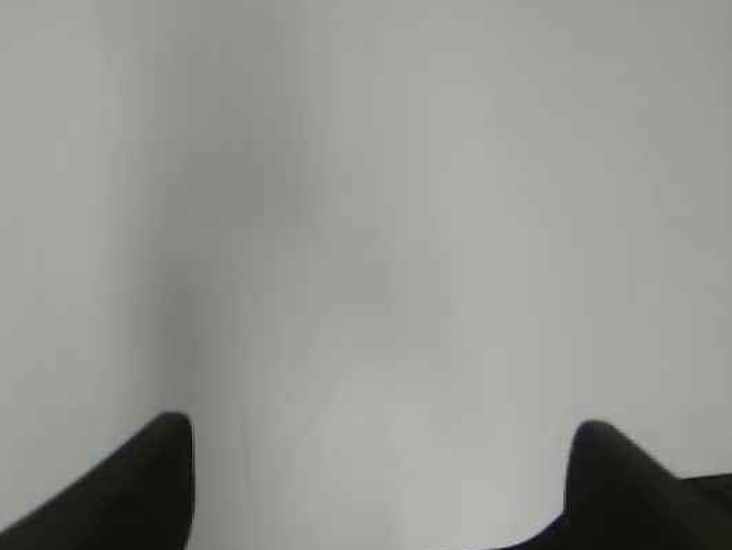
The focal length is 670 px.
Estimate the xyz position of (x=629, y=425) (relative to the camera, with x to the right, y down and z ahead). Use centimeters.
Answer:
(13.9, 8.0, 35.7)

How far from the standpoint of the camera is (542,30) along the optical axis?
38.3cm

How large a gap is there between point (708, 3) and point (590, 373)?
0.722 feet

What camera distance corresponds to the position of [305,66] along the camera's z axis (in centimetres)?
38.5

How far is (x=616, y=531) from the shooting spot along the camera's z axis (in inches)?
3.90

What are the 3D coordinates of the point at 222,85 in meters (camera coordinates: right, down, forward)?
(-0.081, -0.108, 0.385)

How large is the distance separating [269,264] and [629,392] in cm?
20.6

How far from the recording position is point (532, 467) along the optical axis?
14.01 inches

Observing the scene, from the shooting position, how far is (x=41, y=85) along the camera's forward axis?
1.274ft

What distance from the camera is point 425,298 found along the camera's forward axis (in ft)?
1.21

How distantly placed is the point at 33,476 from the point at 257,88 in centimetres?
24.2

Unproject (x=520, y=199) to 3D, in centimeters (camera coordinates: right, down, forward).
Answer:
(8.6, -4.2, 37.3)

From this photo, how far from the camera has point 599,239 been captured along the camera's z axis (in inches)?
14.52

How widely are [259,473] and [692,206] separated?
275mm

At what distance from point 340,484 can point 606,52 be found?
0.28 m

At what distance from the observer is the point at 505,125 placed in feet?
1.24

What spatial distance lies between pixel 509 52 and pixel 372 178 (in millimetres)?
106

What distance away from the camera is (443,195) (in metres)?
0.38
